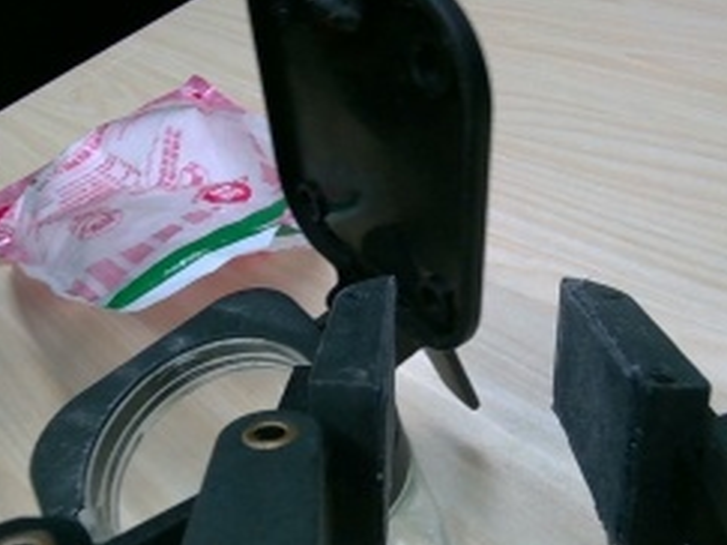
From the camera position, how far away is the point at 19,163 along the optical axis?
442mm

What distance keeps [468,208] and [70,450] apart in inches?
4.35

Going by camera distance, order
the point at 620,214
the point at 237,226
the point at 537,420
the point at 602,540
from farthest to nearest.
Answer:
the point at 620,214, the point at 237,226, the point at 537,420, the point at 602,540

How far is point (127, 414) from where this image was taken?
0.17 m

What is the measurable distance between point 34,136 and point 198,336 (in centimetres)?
36.1

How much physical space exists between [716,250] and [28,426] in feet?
0.95

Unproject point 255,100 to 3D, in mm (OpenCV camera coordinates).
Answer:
(-67, -109, 423)

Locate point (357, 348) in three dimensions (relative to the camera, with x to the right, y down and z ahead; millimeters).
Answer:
(-1, 10, 82)

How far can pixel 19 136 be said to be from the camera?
469 millimetres

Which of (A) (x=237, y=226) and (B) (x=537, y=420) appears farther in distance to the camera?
(A) (x=237, y=226)

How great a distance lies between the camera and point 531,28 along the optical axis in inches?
15.90

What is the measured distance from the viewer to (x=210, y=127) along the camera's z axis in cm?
28.9

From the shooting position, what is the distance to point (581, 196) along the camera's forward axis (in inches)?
11.37

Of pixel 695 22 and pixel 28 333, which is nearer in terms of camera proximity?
pixel 28 333

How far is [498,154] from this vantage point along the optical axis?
0.33 meters

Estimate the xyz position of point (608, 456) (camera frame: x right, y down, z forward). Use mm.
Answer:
(31, 23, 79)

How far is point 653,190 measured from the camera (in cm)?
27.9

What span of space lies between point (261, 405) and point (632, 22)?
0.31 meters

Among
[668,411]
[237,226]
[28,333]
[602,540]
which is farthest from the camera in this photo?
[28,333]

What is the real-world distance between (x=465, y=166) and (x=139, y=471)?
198 mm

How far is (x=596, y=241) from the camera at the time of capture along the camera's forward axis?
0.27 metres

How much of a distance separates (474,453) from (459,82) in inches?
6.00
